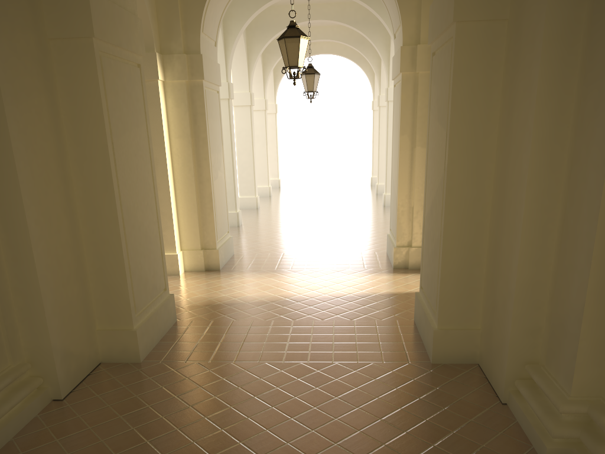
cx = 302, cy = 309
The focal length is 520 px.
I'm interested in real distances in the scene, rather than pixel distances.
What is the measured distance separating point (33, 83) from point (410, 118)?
257 inches

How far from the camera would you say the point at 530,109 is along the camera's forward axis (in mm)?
4366

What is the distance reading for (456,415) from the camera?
16.3ft

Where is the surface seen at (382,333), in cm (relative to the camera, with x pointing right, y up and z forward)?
(109, -33, 701)

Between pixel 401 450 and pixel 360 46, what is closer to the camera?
pixel 401 450

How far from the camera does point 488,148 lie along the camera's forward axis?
5316mm

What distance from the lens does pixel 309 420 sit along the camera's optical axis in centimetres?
495

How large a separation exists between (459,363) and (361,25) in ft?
48.8

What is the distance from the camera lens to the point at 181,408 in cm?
523

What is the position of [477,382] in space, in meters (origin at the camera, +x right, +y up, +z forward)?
(1.90, -0.79, 5.60)

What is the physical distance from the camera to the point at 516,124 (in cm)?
471

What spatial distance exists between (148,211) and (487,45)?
4358 millimetres

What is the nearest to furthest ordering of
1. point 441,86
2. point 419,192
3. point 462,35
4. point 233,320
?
point 462,35 < point 441,86 < point 233,320 < point 419,192

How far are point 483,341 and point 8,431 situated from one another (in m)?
4.90

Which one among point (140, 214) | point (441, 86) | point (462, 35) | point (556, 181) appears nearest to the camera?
point (556, 181)

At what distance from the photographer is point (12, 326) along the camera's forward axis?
5.11 metres

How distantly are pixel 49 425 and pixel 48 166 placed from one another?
2.58 meters

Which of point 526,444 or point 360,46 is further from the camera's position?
point 360,46

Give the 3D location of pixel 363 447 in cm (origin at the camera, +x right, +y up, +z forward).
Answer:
(53, -120, 450)

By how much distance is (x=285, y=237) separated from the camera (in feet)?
45.0

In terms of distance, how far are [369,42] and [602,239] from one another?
1962cm

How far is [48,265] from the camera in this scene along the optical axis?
205 inches

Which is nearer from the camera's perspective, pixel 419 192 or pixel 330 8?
pixel 419 192
